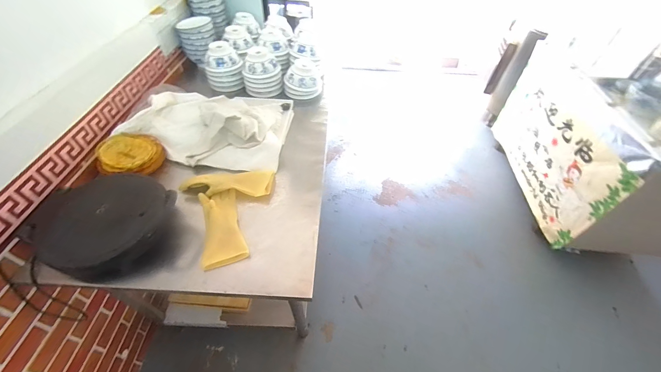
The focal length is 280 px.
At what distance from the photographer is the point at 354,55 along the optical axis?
260.1 centimetres

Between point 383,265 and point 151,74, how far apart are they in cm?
151.0

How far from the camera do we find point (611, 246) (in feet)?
4.71

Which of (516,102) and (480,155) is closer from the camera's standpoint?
(516,102)

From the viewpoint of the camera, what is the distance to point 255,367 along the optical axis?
1231 mm

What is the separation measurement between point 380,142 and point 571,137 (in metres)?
1.21

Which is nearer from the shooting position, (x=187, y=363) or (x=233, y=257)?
(x=233, y=257)

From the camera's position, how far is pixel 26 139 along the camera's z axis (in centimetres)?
74.1

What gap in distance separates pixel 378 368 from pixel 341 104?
1.87 metres

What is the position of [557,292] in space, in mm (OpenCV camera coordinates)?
(1272, 598, 1554)

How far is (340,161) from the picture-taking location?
208.6 centimetres

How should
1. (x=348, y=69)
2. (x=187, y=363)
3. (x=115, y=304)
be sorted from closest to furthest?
1. (x=115, y=304)
2. (x=187, y=363)
3. (x=348, y=69)

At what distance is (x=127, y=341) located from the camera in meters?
1.13

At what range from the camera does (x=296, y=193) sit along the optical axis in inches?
37.18

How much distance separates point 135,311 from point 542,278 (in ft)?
6.93

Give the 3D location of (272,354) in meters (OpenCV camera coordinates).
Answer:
(-0.262, 0.764, 1.257)

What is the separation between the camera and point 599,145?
51.65 inches

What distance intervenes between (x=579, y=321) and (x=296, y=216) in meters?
1.65

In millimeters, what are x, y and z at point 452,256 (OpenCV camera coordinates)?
(706, 407, 1601)

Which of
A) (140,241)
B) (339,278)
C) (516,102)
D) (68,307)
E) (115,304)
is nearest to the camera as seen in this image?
(140,241)

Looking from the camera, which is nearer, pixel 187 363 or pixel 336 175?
pixel 187 363

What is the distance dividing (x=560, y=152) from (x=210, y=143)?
178.9 centimetres

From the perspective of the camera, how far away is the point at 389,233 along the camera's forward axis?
5.802 ft
